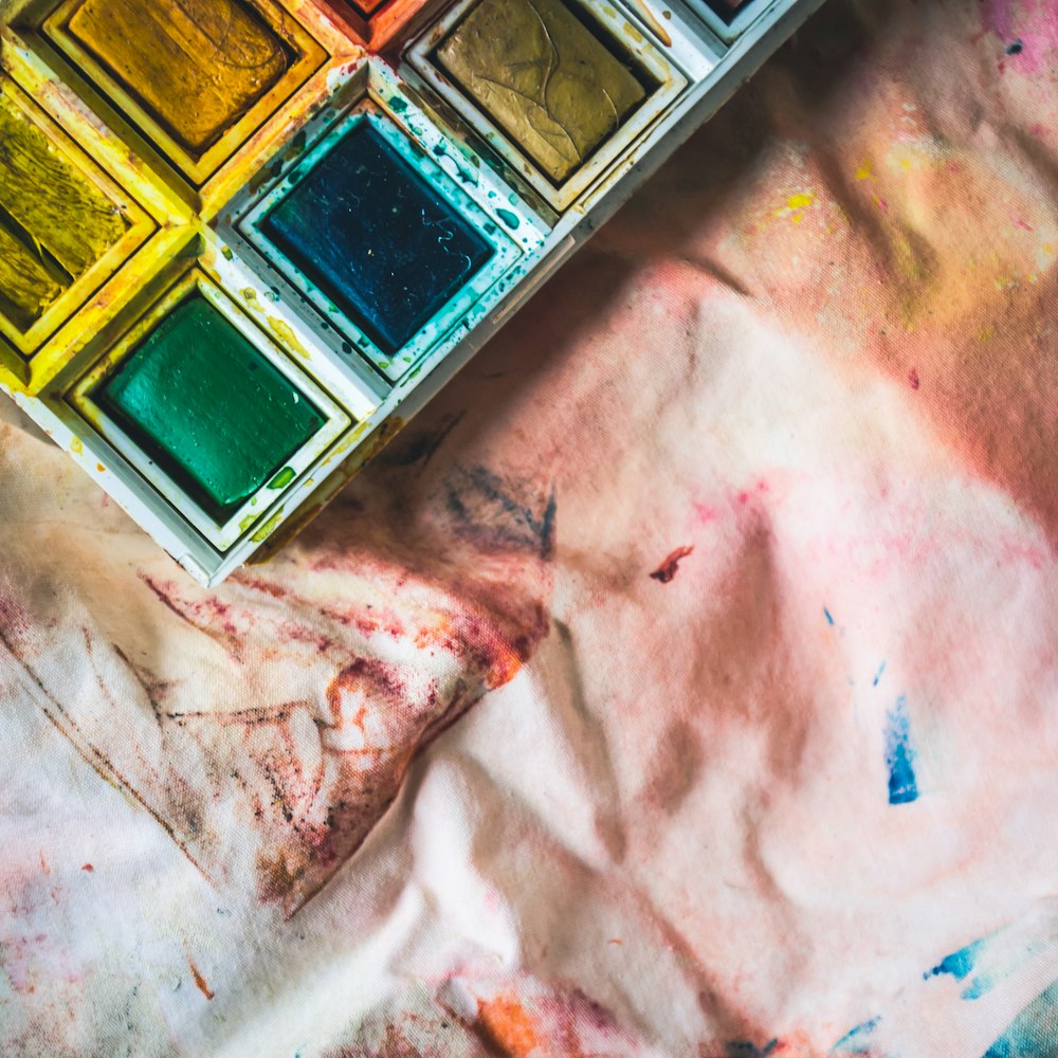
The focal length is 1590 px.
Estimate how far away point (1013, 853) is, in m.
0.209
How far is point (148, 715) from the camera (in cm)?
20.8
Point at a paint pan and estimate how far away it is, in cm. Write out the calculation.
Position in the image: (390, 231)
Edges: (317, 139), (467, 326)
Size in pixels = √((467 - 317)² + (326 - 139)²) = 240 px
True size ≈ 2.9 cm
Distance = focal length · true size / size in pixels = 1590 · 2.9 / 240 = 19.2 cm
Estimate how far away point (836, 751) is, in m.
0.212
